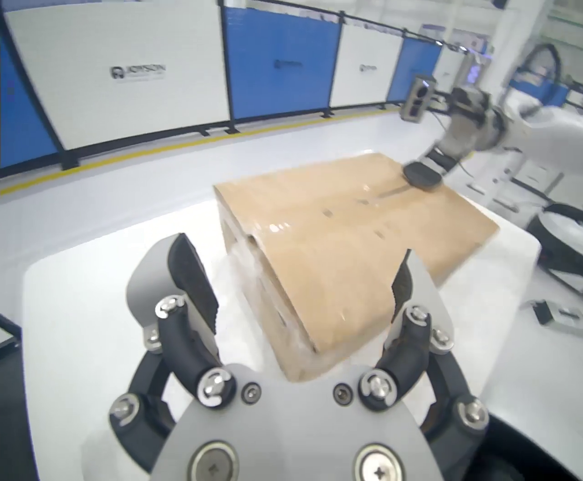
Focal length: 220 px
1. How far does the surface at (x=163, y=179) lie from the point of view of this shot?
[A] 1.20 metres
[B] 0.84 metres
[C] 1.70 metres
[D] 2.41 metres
C
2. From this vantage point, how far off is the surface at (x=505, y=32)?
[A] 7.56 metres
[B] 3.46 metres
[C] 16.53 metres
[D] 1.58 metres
B
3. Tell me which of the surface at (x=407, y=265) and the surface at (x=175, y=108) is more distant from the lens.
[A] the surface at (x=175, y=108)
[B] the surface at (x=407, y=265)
A
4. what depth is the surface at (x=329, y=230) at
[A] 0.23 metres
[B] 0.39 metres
A
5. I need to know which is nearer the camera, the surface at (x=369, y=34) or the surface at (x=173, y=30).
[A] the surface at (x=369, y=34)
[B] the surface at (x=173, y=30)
B
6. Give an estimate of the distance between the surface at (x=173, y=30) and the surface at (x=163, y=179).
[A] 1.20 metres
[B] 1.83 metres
A
